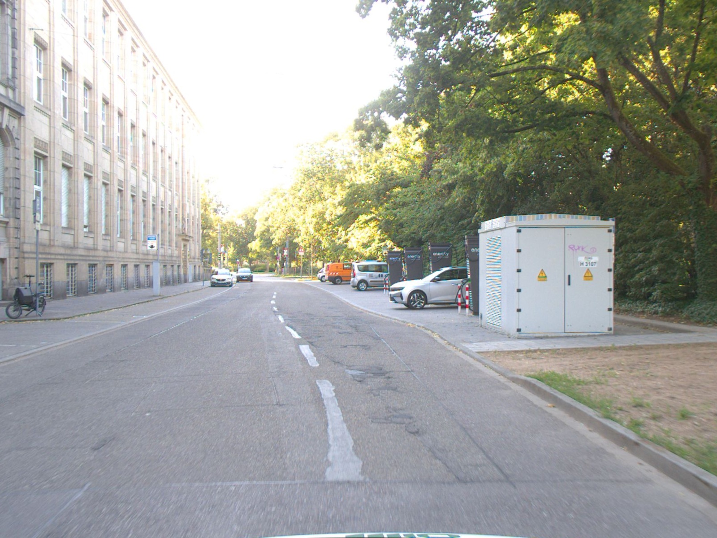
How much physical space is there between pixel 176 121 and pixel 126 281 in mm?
23479

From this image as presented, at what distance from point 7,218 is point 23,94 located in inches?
176

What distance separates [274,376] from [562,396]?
13.0ft

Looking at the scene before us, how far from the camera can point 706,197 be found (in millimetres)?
17482

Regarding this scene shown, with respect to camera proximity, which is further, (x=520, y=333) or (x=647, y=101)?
(x=647, y=101)

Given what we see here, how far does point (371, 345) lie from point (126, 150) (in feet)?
109

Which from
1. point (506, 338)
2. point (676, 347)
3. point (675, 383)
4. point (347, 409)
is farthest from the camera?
point (506, 338)

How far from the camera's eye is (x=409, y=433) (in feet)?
21.9

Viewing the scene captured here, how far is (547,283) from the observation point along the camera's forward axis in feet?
49.6

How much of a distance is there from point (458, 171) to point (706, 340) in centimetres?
1703

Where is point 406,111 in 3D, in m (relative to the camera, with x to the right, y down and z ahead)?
(1.24, -3.86, 18.60)

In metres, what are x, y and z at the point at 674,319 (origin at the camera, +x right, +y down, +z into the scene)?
(7.61, 1.17, 17.37)

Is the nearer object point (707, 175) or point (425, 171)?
point (707, 175)

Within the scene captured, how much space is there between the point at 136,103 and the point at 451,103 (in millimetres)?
30694

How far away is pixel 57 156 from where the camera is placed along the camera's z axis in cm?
3041

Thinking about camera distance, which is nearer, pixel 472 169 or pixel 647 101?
pixel 647 101

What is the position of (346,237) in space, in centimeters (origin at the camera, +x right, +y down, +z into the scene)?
(-123, -304, 7282)

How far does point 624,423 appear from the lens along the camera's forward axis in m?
6.57

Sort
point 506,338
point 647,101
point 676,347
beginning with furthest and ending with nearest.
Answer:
point 647,101
point 506,338
point 676,347

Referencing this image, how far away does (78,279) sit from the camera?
3319cm

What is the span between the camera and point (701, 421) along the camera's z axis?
6.71 m

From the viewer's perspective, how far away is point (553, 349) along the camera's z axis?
12.8 meters

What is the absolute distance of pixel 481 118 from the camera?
968 inches
